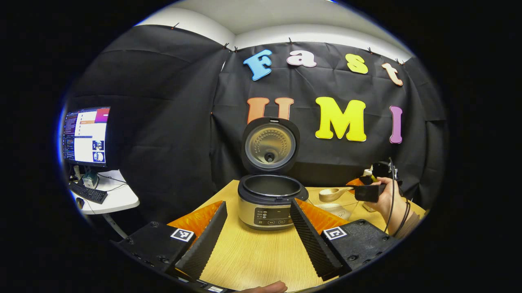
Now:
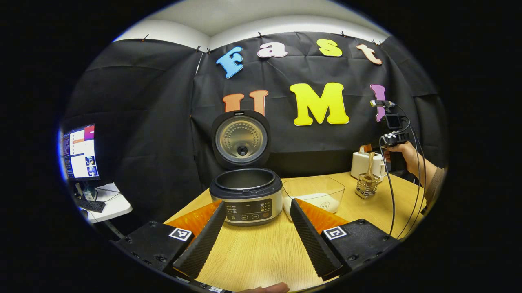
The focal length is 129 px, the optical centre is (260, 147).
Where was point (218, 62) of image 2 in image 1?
[246, 62]
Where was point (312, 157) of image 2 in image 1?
[327, 169]
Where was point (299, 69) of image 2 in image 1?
[326, 82]
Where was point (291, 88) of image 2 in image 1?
[317, 100]
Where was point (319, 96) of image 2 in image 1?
[343, 111]
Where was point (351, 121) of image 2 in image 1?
[367, 140]
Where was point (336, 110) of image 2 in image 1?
[356, 127]
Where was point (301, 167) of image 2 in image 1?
[315, 178]
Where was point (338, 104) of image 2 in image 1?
[358, 122]
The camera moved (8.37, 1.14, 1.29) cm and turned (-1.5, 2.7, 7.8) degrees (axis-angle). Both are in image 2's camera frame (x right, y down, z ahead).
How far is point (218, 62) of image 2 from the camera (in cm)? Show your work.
In image 1: (246, 62)
Lens distortion: too large to triangulate
Depth: about 82.7 cm
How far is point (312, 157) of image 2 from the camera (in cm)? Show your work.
In image 1: (327, 169)
Lens distortion: too large to triangulate
Depth: about 71.6 cm
